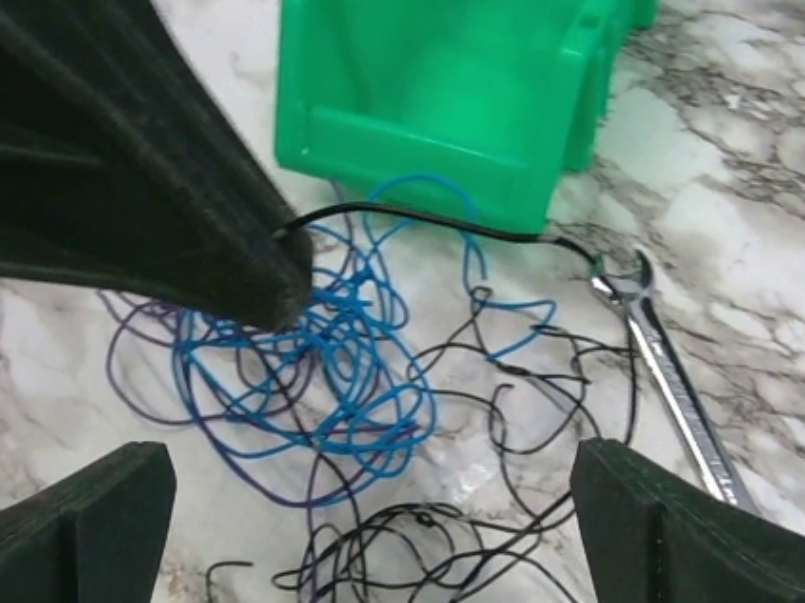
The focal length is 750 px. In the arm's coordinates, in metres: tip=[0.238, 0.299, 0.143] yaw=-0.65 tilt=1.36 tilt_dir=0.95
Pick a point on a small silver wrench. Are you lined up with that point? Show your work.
Small silver wrench: pixel (627, 291)
Where the gripper would land if it went straight down: (441, 584)
Offset right in the picture ≈ 0.077 m
Offset up in the picture ≈ 0.107 m
Picture right, in the arm's axes = (cos(yaw), sin(yaw)) = (cos(-0.65), sin(-0.65)) = (0.796, -0.605)
Picture up, in the arm's axes = (-sin(yaw), cos(yaw)) = (0.605, 0.796)
Move = offset right * picture right + offset up * picture up = 0.077 * (0.796, -0.605) + 0.107 * (0.605, 0.796) = (0.126, 0.039) m
Goal = tip + move = (0.238, 0.299) + (0.126, 0.039) = (0.364, 0.338) m
Length of the move = sqrt(0.126^2 + 0.039^2) = 0.132 m
Lined up (within 0.02 m)? 0.132 >= 0.02, so no
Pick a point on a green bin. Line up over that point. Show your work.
Green bin: pixel (457, 29)
Where the gripper would land if it went straight down: (441, 584)
Offset right in the picture ≈ 0.019 m
Offset up in the picture ≈ 0.264 m
Picture right, in the arm's axes = (cos(yaw), sin(yaw)) = (cos(-0.65), sin(-0.65)) = (0.796, -0.605)
Picture up, in the arm's axes = (-sin(yaw), cos(yaw)) = (0.605, 0.796)
Move = offset right * picture right + offset up * picture up = 0.019 * (0.796, -0.605) + 0.264 * (0.605, 0.796) = (0.175, 0.199) m
Goal = tip + move = (0.238, 0.299) + (0.175, 0.199) = (0.413, 0.498) m
Length of the move = sqrt(0.175^2 + 0.199^2) = 0.265 m
Lined up to begin with (within 0.02 m)? 0.265 >= 0.02, so no
